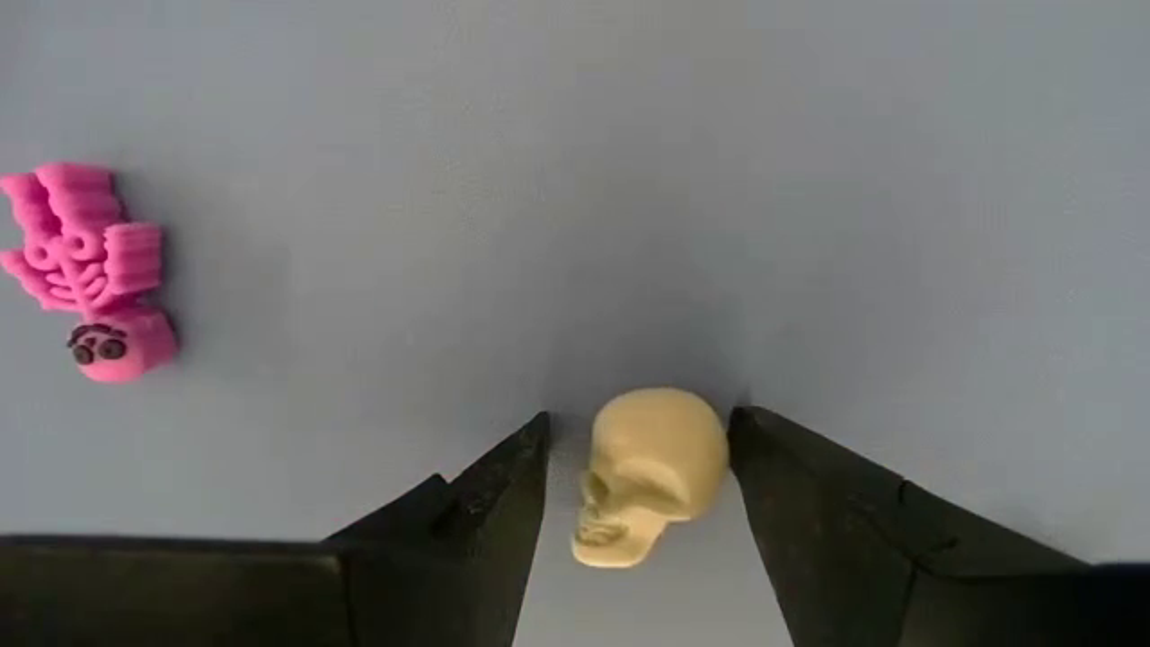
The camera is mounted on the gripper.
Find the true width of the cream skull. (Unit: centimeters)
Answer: 2.1 centimetres.
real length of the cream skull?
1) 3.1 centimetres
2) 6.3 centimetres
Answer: 1
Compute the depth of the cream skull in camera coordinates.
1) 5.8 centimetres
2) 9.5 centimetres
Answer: 2
